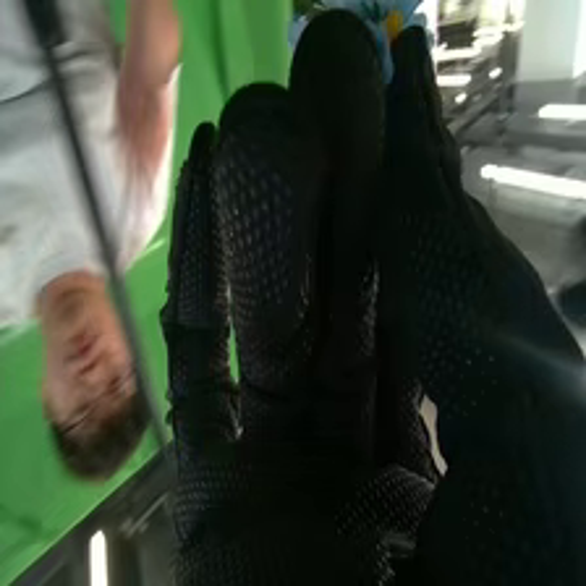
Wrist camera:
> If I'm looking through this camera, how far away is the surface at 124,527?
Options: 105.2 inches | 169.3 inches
105.2 inches
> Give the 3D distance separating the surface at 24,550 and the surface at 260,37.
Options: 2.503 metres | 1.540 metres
1.540 metres
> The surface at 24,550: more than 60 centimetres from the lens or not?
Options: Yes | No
Yes
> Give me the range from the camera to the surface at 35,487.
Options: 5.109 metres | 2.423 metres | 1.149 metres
1.149 metres
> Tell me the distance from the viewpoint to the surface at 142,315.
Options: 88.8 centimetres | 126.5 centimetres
126.5 centimetres
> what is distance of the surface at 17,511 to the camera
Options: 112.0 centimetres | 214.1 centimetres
112.0 centimetres
